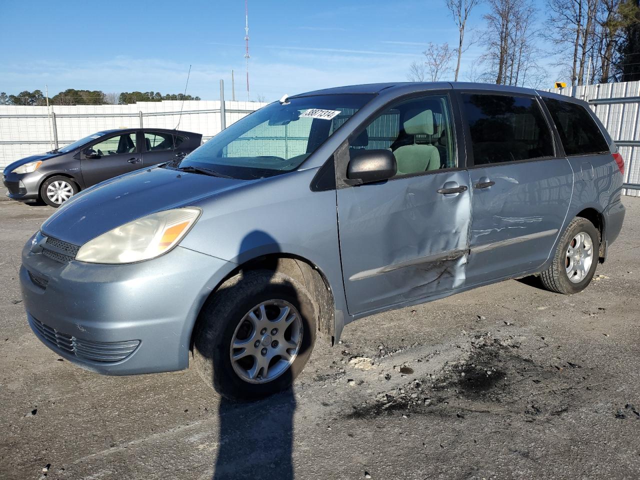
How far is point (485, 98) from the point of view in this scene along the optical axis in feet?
12.7

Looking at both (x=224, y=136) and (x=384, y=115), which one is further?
(x=224, y=136)

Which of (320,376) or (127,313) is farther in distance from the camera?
(320,376)

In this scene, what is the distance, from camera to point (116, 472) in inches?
91.4

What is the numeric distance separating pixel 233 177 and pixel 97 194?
883 millimetres

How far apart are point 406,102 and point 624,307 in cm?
276

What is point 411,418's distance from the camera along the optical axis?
2.74 m

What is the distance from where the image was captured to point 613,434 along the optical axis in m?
2.58

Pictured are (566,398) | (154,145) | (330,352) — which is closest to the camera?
(566,398)

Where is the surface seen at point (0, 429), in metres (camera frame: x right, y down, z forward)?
(-1.63, 0.97, 2.62)

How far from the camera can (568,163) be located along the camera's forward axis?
13.9ft

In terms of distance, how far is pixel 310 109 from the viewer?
3654mm

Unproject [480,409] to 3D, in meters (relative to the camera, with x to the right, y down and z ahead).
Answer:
(0.88, 0.93, 2.83)

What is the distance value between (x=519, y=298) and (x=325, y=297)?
2.42 meters

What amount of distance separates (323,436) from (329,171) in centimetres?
145

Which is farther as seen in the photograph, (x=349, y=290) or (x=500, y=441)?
(x=349, y=290)

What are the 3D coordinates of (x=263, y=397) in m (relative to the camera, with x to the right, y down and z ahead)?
(-0.32, 0.90, 2.92)

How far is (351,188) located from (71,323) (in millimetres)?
1674

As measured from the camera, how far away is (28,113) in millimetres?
17984

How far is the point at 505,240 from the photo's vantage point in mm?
3838

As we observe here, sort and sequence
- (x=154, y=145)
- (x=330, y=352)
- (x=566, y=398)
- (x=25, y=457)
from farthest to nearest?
1. (x=154, y=145)
2. (x=330, y=352)
3. (x=566, y=398)
4. (x=25, y=457)

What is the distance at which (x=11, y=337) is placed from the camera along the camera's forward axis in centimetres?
377

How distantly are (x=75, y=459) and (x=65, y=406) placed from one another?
539 mm
